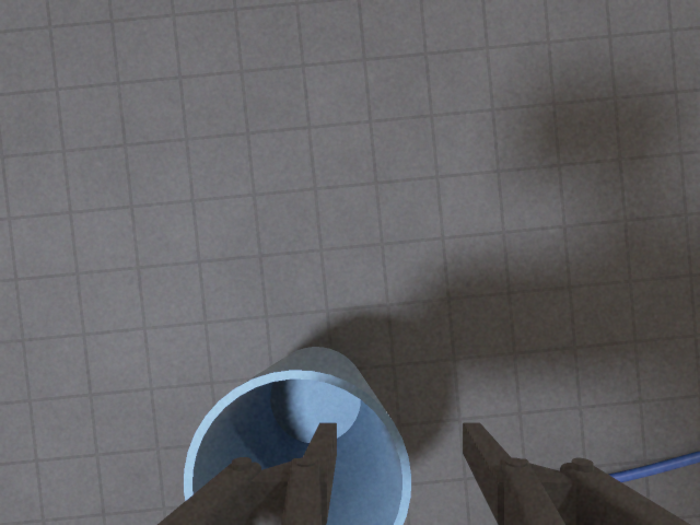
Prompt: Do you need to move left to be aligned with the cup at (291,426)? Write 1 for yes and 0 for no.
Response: 1

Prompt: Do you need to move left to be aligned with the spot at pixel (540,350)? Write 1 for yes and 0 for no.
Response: 0

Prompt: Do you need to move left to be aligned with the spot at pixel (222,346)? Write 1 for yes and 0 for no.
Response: 1

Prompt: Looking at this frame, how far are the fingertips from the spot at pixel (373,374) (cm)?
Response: The spot at pixel (373,374) is 12.3 cm away.

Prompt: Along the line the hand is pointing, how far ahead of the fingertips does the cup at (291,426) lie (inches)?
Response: 4.6 in more.

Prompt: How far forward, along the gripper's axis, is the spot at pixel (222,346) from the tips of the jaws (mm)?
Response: Estimated 119 mm.

